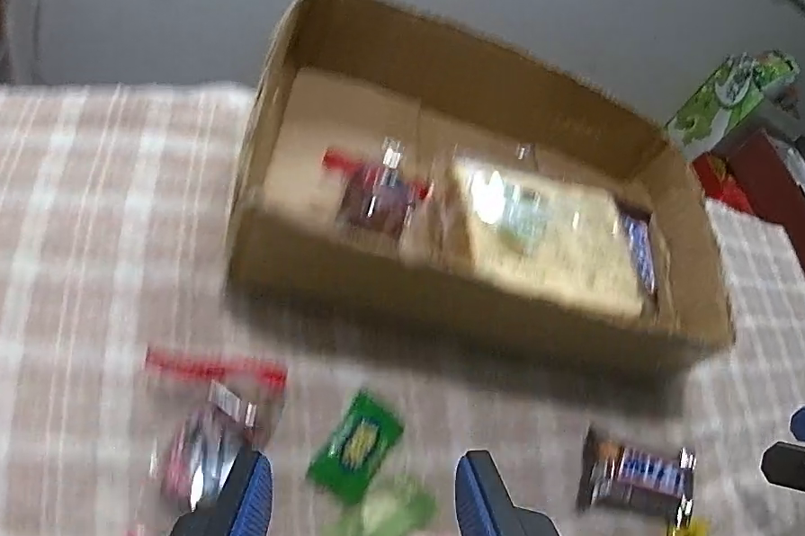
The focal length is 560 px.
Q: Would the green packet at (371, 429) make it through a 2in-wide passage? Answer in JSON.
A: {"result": true}
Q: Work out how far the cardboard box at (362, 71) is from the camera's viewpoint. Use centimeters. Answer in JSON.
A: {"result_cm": 30.2}
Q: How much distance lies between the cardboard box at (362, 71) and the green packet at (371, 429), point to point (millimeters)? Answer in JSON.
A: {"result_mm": 207}
